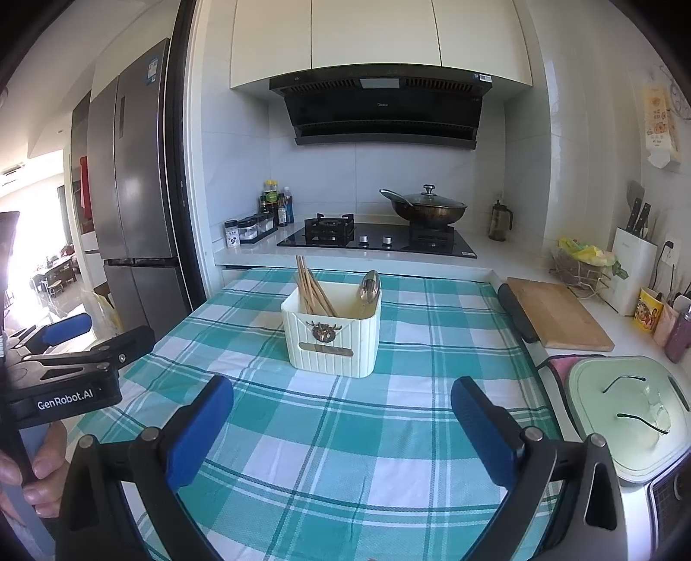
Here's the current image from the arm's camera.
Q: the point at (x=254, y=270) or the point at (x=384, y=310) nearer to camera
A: The point at (x=384, y=310).
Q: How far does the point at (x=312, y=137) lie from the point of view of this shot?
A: 112.1cm.
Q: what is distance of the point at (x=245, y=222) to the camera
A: 101.7cm.
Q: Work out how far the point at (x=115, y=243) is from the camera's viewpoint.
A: 103.3cm.
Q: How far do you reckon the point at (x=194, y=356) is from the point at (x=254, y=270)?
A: 46.9cm.
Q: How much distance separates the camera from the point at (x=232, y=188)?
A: 101.8cm.
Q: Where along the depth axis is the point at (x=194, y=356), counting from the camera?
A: 50.2cm.
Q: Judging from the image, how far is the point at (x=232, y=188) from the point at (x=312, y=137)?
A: 46.5cm.
